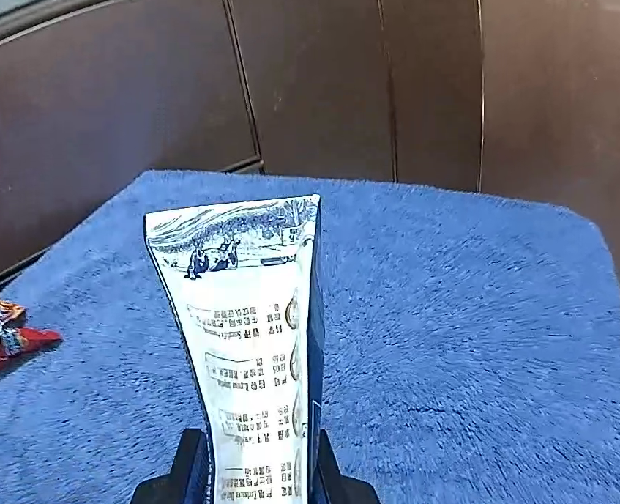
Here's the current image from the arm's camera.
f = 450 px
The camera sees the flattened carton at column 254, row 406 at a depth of 9.0 cm.
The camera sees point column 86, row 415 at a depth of 26.7 cm.
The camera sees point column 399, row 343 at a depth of 29.5 cm.
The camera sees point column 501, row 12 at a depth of 81.6 cm.
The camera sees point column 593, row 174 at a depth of 80.8 cm.
